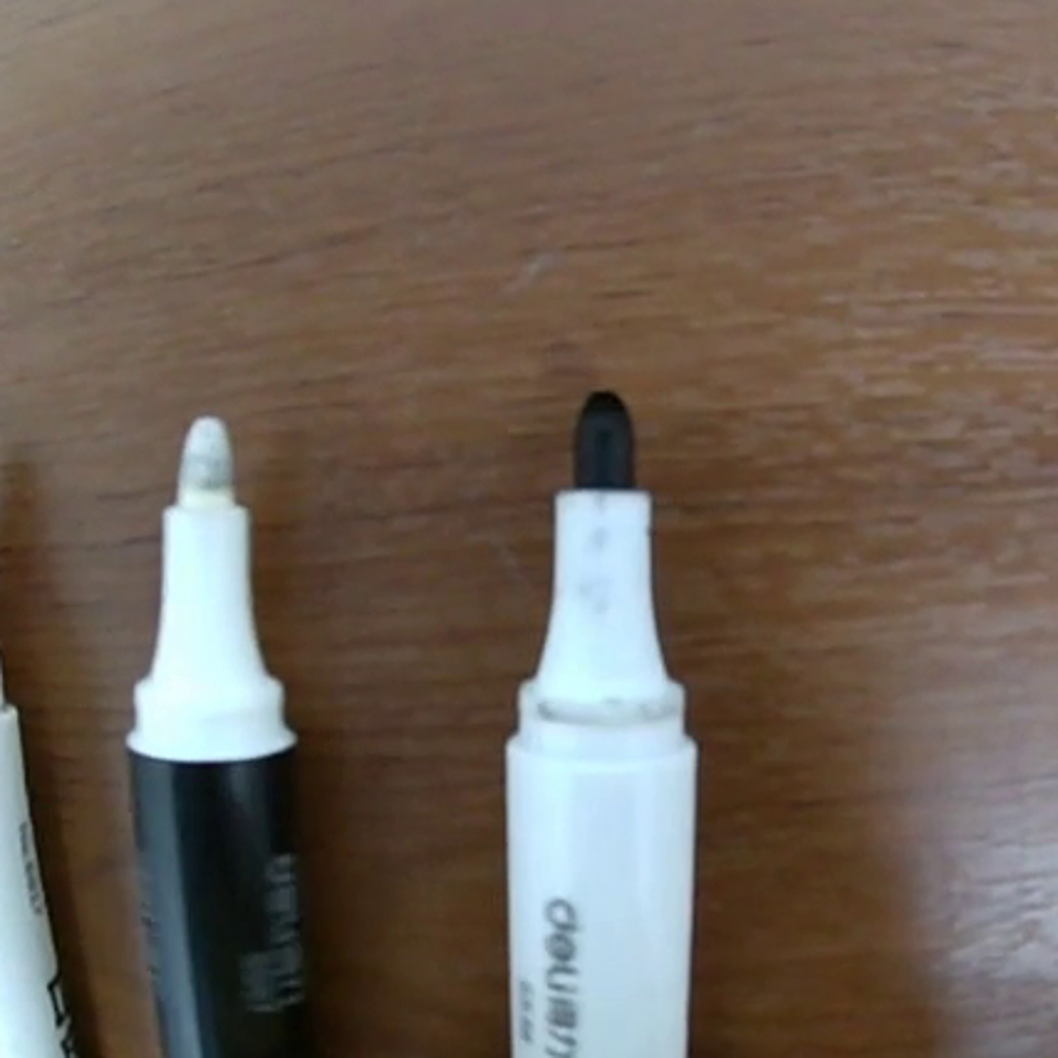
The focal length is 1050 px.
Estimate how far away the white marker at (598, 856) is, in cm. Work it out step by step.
Physical size ≈ 1.4 cm
Endpoints: (509, 856), (692, 856)
Apparent size = 692 − 509 = 183 px
Distance from the camera = focal length × physical size ÷ apparent size = 1050 × 1.4 ÷ 183 = 8.0 cm
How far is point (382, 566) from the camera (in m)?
0.089
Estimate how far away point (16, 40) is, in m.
0.086
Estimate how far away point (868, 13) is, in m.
0.081
